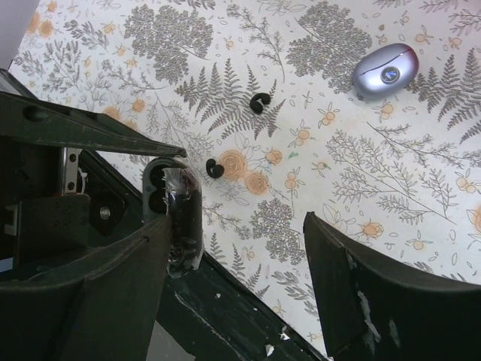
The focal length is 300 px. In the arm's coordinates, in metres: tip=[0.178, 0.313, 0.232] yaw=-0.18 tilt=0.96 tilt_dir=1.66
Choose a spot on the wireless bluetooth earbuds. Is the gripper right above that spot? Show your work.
Wireless bluetooth earbuds: at (258, 105)
Where the gripper would land: (304, 206)
Gap right in the picture ≈ -0.054 m
Gap up in the picture ≈ 0.122 m
Picture right, in the arm's axes = (cos(yaw), sin(yaw)) = (cos(-0.18), sin(-0.18)) = (0.984, -0.179)
Picture up, in the arm's axes = (-sin(yaw), cos(yaw)) = (0.179, 0.984)
Move = gap right * picture right + gap up * picture up = -0.054 * (0.984, -0.179) + 0.122 * (0.179, 0.984) = (-0.031, 0.130) m
Goal = tip + move = (0.178, 0.313) + (-0.031, 0.130) = (0.147, 0.443) m
Length of the move = sqrt((-0.031)^2 + 0.130^2) = 0.134 m
Lined up (within 0.02 m)? 0.134 >= 0.02, so no
